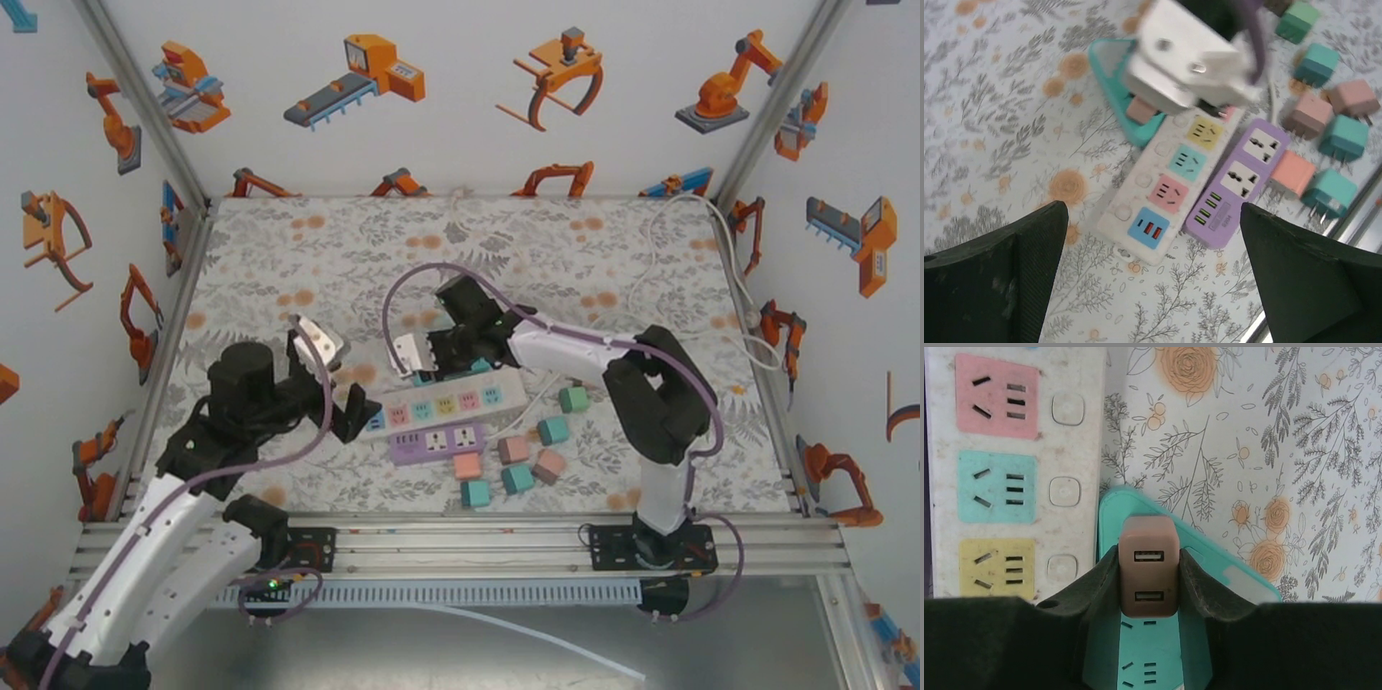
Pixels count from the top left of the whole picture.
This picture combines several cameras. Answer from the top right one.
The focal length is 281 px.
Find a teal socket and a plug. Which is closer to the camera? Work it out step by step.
Teal socket: pixel (1109, 66), depth ≈ 33.5 cm
Plug: pixel (1141, 111), depth ≈ 29.1 cm
Compare the depths: 29.1 < 33.5
Closer: plug
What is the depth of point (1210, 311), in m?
0.300
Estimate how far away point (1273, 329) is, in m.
0.107
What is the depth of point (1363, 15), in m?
0.413
